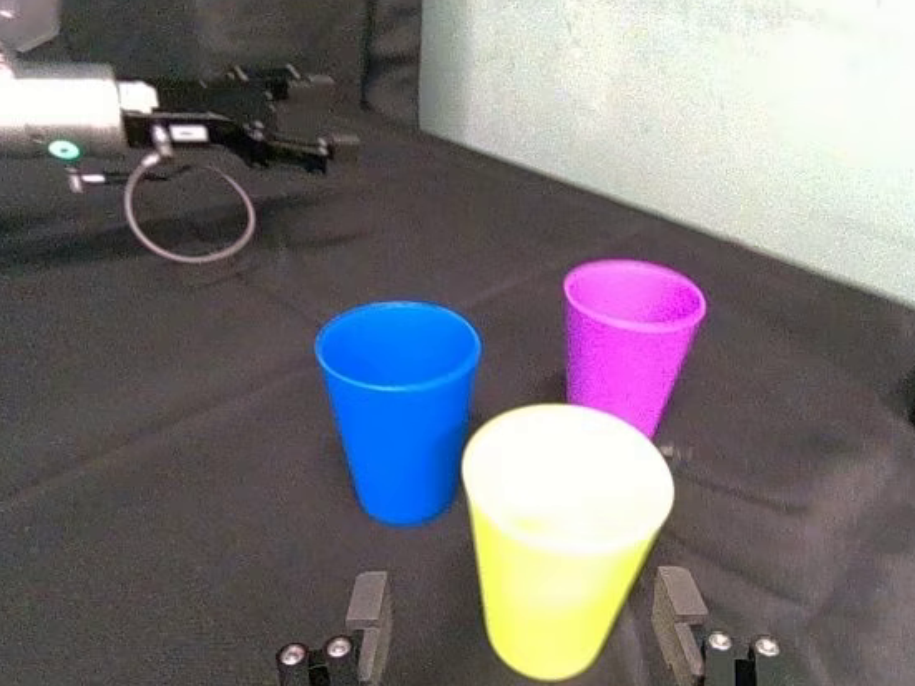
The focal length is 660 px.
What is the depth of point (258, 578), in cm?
26.3
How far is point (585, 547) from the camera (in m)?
0.175
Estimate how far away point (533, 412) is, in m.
0.224
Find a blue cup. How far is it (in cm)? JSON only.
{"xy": [396, 406], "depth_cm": 23.7}
